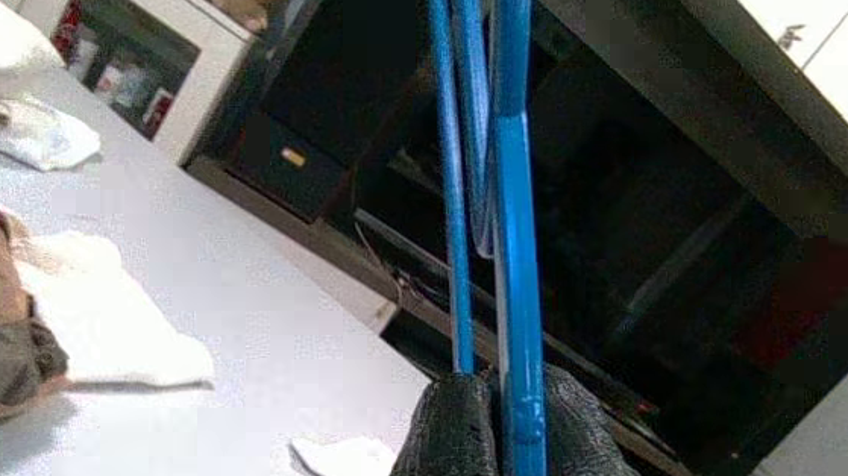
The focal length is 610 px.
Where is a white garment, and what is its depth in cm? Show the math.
Pixel: (114, 334)
Opposite edges: (27, 238), (157, 386)
Span in the image = sqrt((157 - 27)**2 + (386 - 238)**2) = 197 px
Actual span ~ 12.5 cm
Depth = focal length * actual span / span in the image = 610 * 12.5 / 197 = 38.7 cm
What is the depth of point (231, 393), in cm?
42.1
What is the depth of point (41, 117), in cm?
54.3
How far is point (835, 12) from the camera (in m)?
1.406
